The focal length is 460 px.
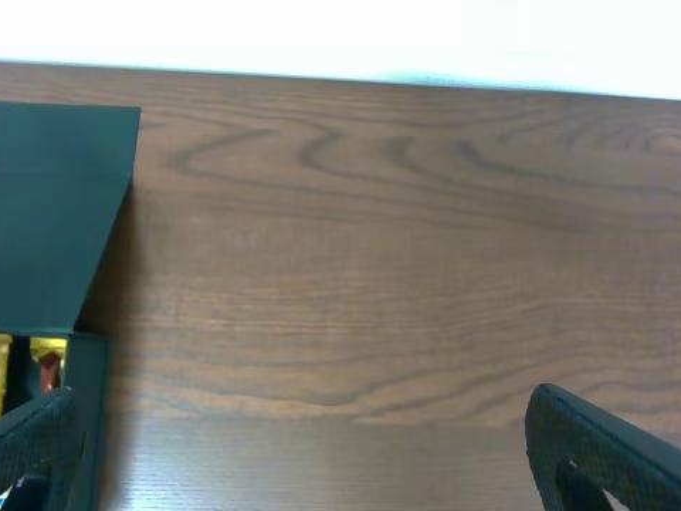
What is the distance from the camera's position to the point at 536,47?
474 millimetres

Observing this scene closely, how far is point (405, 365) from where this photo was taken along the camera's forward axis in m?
0.441

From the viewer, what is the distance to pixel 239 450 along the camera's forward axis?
40.5cm

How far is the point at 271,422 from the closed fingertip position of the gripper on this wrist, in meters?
0.344

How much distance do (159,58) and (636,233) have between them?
53.6 centimetres

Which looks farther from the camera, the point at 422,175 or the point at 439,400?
the point at 422,175

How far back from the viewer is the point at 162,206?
447 millimetres

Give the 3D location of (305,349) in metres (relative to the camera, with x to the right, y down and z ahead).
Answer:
(-0.033, 0.089, 0.433)

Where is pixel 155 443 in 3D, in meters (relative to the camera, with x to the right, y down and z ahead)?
(-0.165, 0.168, 0.397)

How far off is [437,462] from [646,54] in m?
0.445

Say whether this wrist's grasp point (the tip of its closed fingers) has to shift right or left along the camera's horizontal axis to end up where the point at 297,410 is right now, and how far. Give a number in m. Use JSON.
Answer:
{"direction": "left", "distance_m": 0.031}

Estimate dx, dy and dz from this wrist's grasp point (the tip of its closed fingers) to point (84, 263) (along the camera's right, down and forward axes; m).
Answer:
(-0.205, -0.028, 0.271)

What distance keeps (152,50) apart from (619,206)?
52.2 cm

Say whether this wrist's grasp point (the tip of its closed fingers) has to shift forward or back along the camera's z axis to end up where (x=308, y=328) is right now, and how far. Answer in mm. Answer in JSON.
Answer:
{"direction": "forward", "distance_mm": 343}

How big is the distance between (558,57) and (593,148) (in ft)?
0.347

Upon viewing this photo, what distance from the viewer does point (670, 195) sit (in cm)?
51.9

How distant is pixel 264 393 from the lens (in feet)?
1.373

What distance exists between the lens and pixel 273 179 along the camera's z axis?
46.9 cm

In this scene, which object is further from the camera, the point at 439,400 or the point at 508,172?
the point at 508,172

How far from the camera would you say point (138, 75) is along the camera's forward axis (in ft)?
1.570

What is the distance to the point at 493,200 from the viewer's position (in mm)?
492

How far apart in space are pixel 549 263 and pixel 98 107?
0.494 meters

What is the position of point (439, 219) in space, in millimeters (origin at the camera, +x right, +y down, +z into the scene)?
(99, -37, 480)

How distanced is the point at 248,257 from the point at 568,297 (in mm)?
319

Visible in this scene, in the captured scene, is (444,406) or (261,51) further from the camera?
(261,51)
